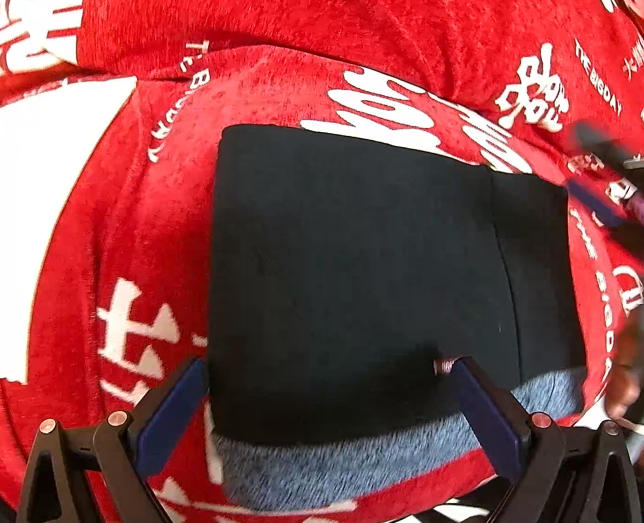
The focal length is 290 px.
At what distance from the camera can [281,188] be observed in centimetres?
14.1

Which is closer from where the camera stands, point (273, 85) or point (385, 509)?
point (385, 509)

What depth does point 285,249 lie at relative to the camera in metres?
0.128

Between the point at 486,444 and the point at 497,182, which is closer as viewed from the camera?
the point at 486,444

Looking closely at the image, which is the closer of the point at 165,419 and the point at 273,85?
the point at 165,419

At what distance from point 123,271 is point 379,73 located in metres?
0.402

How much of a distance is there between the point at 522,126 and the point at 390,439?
1.918 feet

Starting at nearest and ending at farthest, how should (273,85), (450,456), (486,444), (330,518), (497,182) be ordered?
(486,444) → (450,456) → (330,518) → (497,182) → (273,85)

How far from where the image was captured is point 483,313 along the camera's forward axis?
136 mm

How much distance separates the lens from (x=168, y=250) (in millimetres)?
180

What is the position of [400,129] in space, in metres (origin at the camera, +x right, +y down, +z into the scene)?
(0.087, -0.150, 0.294)

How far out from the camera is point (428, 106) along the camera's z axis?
14.35 inches

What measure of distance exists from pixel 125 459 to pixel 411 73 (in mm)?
482

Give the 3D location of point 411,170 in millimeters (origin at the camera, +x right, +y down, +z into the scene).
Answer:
(52, -53, 156)

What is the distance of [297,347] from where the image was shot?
112 millimetres

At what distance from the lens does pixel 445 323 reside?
0.129m

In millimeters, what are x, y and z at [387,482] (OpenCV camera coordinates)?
(30, 100, 100)

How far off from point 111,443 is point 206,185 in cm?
19.4

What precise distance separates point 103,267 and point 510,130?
2.097 feet

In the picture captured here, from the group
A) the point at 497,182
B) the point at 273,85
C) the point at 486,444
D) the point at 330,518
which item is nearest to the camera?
the point at 486,444

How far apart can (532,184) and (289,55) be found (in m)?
0.312

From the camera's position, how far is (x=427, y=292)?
0.133 m

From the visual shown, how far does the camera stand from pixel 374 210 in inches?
5.58
